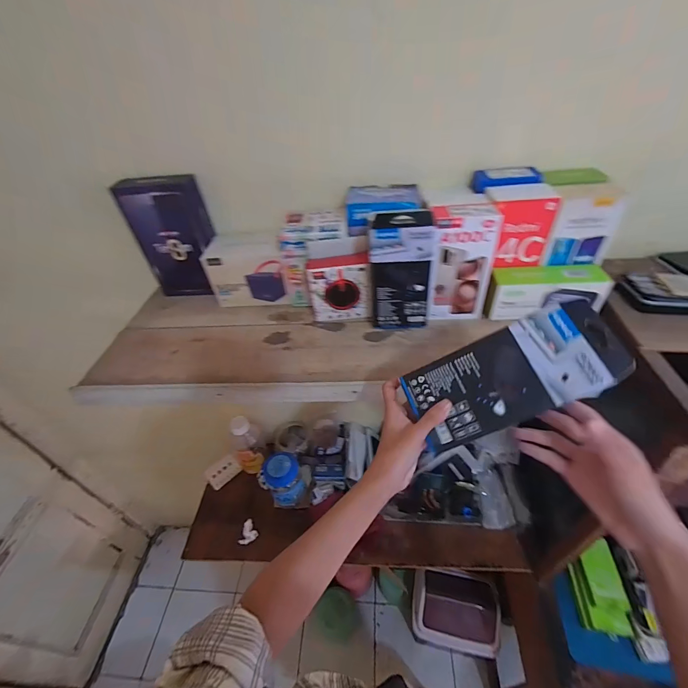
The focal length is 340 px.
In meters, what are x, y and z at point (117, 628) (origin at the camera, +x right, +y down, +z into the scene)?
(-0.848, 1.067, 1.278)

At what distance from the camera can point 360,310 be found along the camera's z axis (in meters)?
0.605

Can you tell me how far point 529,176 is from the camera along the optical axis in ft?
1.761

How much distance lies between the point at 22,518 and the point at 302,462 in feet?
2.684

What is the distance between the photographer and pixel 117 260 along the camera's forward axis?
113.1 cm

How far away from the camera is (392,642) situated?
130.5 cm

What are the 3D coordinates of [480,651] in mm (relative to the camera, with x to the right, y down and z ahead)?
(431, 972, 1077)

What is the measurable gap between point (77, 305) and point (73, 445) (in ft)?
1.508

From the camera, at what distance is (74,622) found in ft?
3.683

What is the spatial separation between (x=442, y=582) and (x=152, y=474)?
1.180m

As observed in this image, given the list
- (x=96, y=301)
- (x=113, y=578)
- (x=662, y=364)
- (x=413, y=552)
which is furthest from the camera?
(x=113, y=578)

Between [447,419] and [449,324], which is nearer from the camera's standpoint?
[447,419]

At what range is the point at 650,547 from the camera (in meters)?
0.282

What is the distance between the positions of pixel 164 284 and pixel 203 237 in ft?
0.475

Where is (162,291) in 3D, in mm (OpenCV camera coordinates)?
(-375, -108, 705)

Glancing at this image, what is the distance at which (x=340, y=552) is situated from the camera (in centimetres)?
35.4

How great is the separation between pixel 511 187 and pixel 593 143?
404 millimetres

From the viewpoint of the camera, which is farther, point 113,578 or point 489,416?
point 113,578

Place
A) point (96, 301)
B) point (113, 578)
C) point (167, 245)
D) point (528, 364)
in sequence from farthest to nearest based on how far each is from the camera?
point (113, 578)
point (96, 301)
point (167, 245)
point (528, 364)

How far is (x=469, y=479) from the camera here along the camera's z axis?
906mm

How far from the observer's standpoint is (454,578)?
1105 mm

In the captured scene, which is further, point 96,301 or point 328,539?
point 96,301

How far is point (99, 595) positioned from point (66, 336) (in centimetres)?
94.3
